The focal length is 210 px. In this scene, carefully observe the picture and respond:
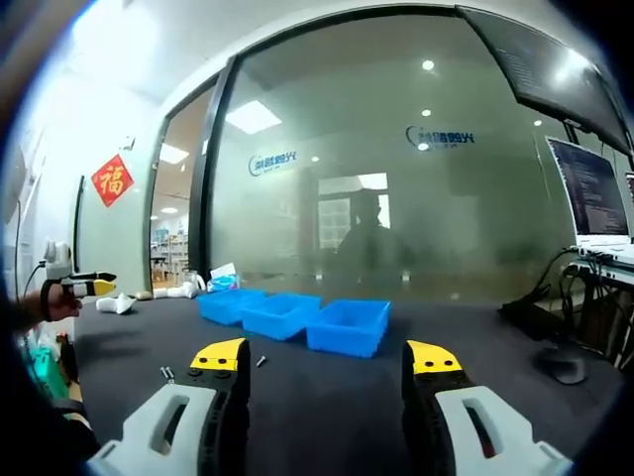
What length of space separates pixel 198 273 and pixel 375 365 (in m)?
0.928

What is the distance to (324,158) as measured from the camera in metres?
0.700

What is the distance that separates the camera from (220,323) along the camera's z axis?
411 mm

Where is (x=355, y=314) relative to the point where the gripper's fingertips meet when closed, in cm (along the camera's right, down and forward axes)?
(5.0, 9.7, 30.4)

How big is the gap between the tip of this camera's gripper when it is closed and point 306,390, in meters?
0.144

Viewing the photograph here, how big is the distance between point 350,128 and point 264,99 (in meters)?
0.522

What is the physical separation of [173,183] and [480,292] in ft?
7.798

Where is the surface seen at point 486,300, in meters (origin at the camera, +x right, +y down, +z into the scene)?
(0.478, 0.170, 0.474)

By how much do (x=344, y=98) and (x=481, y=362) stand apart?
892mm

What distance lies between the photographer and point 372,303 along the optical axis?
41.9cm

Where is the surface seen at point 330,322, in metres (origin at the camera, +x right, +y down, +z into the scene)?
(0.007, 0.156, 0.395)

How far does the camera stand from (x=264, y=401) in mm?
175

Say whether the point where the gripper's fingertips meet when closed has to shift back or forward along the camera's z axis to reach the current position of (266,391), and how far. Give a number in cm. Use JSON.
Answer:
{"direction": "forward", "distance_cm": 6.8}

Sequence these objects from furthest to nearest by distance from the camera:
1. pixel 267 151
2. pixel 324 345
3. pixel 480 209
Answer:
1. pixel 267 151
2. pixel 480 209
3. pixel 324 345

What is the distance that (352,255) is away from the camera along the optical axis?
0.659 metres

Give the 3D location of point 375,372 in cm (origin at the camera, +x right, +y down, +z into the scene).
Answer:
(6.6, 17.2, 23.7)

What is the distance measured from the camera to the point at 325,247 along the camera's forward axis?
692 mm

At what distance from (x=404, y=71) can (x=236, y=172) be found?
0.858 m

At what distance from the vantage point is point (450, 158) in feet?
1.760

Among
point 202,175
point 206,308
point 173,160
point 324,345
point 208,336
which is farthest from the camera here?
point 173,160

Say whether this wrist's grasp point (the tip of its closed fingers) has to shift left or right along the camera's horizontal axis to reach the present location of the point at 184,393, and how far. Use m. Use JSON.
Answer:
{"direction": "left", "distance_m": 0.063}

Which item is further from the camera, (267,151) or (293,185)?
(267,151)

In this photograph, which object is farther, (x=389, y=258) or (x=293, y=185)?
(x=293, y=185)

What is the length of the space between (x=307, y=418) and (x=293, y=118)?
0.932m

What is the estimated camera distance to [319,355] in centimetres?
29.7

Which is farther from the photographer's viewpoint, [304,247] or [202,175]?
[202,175]

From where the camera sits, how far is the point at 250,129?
848 millimetres
